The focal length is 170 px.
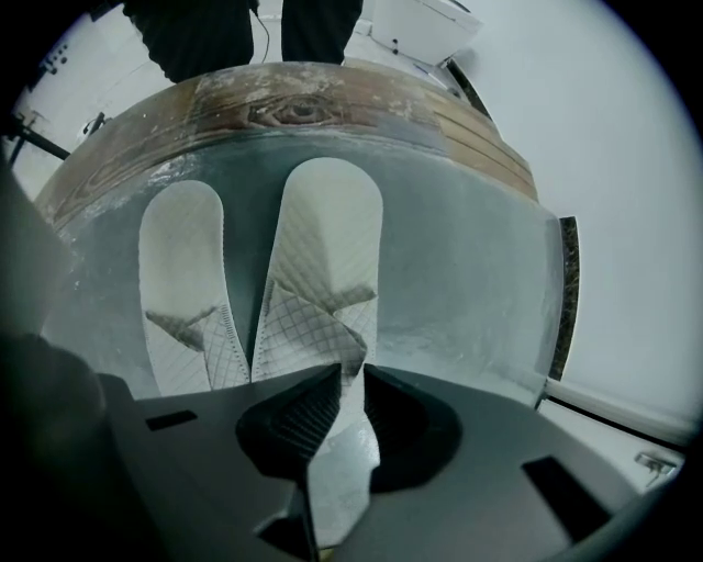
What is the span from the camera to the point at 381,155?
15.1 cm

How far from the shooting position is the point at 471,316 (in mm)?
208

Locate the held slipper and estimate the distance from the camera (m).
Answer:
(330, 242), 0.145 m

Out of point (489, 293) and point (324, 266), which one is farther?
point (489, 293)

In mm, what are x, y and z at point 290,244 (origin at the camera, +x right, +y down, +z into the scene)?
(-51, -33, 131)

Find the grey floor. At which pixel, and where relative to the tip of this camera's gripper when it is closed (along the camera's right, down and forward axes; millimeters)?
(461, 263), offset (152, -79, 87)

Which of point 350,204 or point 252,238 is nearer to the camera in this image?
point 252,238

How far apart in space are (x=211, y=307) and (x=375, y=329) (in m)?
0.14

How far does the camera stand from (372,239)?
153 millimetres

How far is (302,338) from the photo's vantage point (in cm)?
13.0

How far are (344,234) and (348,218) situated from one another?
0.01 m

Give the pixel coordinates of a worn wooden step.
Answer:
(297, 99)

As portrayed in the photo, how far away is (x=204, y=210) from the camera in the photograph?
0.10 metres

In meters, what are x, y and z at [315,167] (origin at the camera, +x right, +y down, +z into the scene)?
(-0.033, -0.107, 0.131)

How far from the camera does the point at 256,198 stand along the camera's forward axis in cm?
12.0

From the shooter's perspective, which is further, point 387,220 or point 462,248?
point 462,248

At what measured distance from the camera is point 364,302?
0.15 m

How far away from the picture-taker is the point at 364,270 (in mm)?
151

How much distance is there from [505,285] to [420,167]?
0.845 ft

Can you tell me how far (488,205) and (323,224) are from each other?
0.890ft
